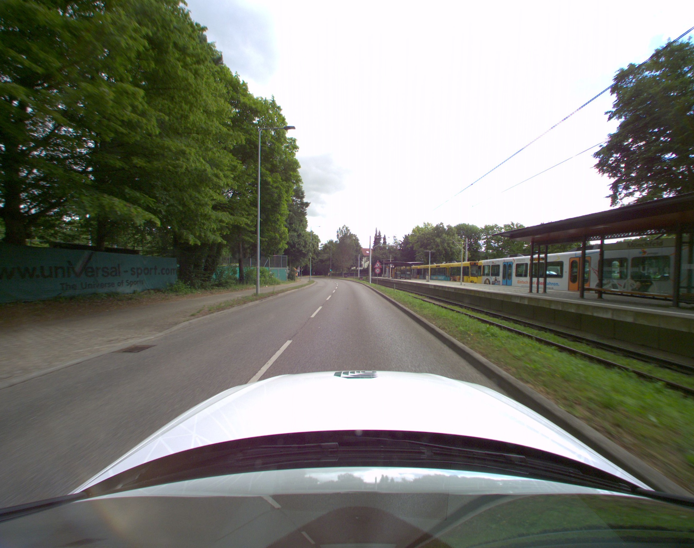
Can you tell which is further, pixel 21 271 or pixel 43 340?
pixel 21 271

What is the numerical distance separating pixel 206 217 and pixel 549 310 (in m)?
14.2

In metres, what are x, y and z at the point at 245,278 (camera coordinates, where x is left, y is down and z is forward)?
(11.24, 0.67, 27.57)

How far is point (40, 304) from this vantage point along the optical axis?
8.58 metres

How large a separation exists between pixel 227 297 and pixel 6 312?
7.83 m

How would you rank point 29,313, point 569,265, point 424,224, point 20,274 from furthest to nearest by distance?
point 424,224
point 569,265
point 20,274
point 29,313

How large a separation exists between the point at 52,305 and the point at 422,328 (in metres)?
12.1

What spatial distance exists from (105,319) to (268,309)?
5.08 meters

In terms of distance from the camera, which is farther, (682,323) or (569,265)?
(569,265)

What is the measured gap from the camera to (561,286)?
1701 centimetres

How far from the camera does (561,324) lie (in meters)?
10.7

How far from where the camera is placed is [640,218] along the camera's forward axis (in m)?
8.40

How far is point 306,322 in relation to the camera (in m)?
8.09

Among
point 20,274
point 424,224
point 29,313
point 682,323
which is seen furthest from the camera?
point 424,224

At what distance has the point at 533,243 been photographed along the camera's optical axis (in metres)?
14.8

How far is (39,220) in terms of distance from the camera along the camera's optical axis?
9.55m

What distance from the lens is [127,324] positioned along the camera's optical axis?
7.30m

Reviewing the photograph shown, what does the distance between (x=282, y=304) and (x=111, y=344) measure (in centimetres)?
766

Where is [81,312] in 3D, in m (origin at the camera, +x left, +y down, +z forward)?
(8.84, 1.30, 8.48)

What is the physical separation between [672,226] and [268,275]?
2967cm

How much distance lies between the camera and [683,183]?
15.6 m

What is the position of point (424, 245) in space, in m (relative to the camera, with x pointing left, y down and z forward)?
(-18.80, -6.95, 67.36)

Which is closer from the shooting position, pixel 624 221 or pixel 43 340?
pixel 43 340
